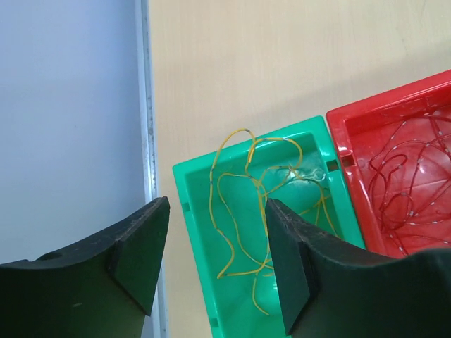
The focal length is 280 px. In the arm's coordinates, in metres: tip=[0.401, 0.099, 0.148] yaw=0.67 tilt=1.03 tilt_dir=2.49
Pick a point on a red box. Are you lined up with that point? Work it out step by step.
Red box: at (392, 135)
Spot straight below the gripper: (272, 200)
Offset right in the image: about 0.104 m
Offset up in the image: about 0.054 m
Image right, in the arm's axes = (cos(yaw), sin(yaw)) = (cos(0.67), sin(0.67)) = (0.784, 0.621)
Image up, in the arm's axes = (-sin(yaw), cos(yaw)) = (-0.621, 0.784)
Move = offset right * image right + offset up * image up = 0.104 * (0.784, 0.621) + 0.054 * (-0.621, 0.784) = (0.048, 0.107) m
New position = tip + move = (0.401, 0.099) + (0.048, 0.107) = (0.449, 0.206) m
Length of the move = sqrt(0.048^2 + 0.107^2) = 0.117 m
Lined up (within 0.02 m)? 0.117 >= 0.02, so no
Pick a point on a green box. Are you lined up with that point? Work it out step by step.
Green box: at (234, 316)
Spot straight below the gripper: (272, 200)
Offset right in the image: about -0.023 m
Offset up in the image: about -0.093 m
Image right, in the arm's axes = (cos(yaw), sin(yaw)) = (cos(0.67), sin(0.67)) = (0.784, 0.621)
Image up, in the arm's axes = (-sin(yaw), cos(yaw)) = (-0.621, 0.784)
Move = offset right * image right + offset up * image up = -0.023 * (0.784, 0.621) + (-0.093) * (-0.621, 0.784) = (0.040, -0.087) m
New position = tip + move = (0.401, 0.099) + (0.040, -0.087) = (0.441, 0.012) m
Length of the move = sqrt(0.040^2 + (-0.087)^2) = 0.096 m
Lined up (within 0.02 m)? 0.096 >= 0.02, so no
